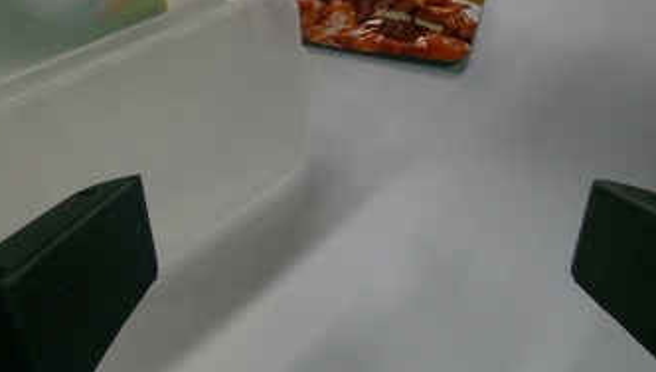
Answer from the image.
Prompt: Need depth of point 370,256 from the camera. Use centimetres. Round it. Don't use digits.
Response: Seventeen centimetres

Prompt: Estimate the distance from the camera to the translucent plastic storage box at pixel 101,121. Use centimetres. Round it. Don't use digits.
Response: Eleven centimetres

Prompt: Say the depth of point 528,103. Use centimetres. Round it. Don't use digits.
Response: Twenty-three centimetres

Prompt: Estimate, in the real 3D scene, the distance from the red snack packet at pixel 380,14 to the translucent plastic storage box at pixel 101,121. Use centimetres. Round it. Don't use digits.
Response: Twenty-one centimetres

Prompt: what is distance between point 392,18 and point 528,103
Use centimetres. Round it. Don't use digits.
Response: Ten centimetres

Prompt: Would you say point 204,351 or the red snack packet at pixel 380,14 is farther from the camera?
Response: The red snack packet at pixel 380,14

